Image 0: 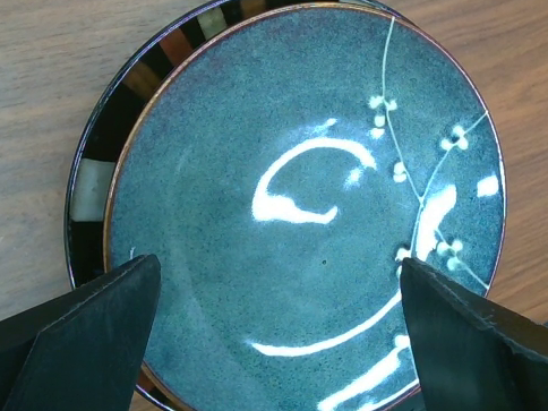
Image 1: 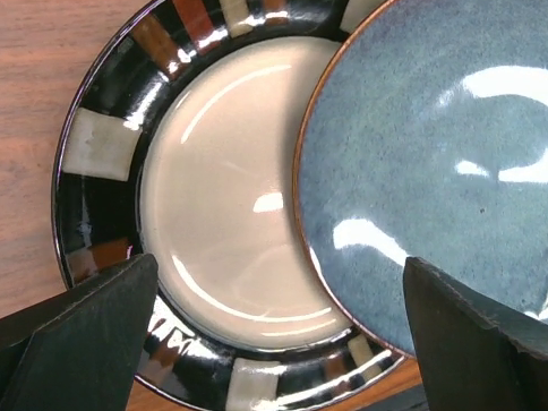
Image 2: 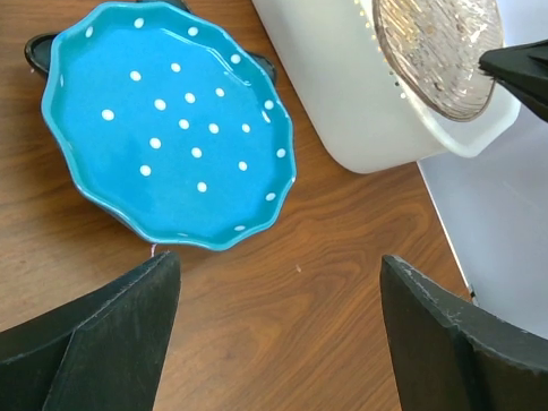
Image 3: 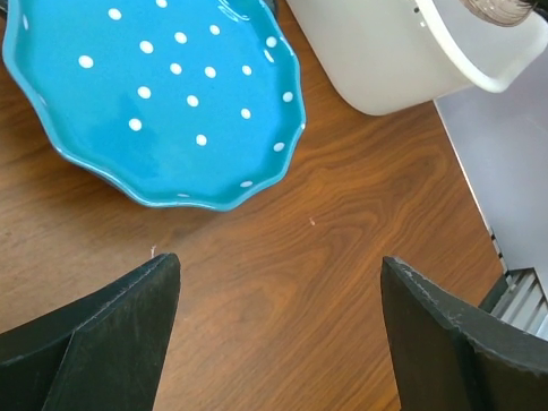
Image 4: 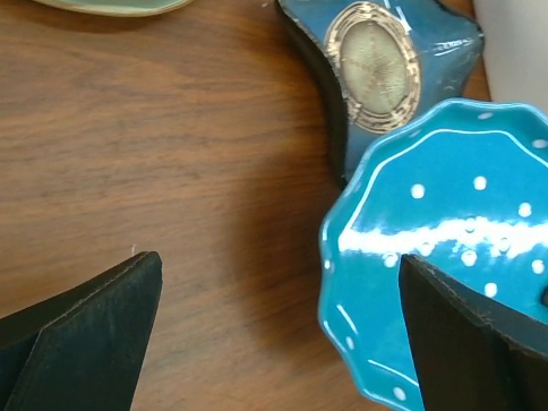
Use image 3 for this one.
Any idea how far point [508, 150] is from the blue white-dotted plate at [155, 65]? 0.489 m
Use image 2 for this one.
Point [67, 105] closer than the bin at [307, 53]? Yes
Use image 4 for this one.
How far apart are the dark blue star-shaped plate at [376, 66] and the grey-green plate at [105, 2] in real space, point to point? 0.207 m
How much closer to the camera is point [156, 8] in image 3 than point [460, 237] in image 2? 0.342 m
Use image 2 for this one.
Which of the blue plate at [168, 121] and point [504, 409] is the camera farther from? The blue plate at [168, 121]
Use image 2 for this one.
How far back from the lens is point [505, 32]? 0.538 m
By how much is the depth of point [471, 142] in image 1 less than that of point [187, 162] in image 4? 0.056 m
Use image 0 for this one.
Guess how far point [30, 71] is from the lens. 0.189 m
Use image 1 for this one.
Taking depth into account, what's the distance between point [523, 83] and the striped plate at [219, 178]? 0.155 m
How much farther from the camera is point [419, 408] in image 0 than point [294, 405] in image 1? 0.072 m
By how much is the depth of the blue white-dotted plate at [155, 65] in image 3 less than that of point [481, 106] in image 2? 0.053 m
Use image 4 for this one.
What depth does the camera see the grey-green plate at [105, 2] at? 0.223 m
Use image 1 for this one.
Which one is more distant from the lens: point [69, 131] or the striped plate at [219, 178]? The striped plate at [219, 178]
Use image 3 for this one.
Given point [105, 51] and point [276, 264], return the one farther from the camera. Point [276, 264]
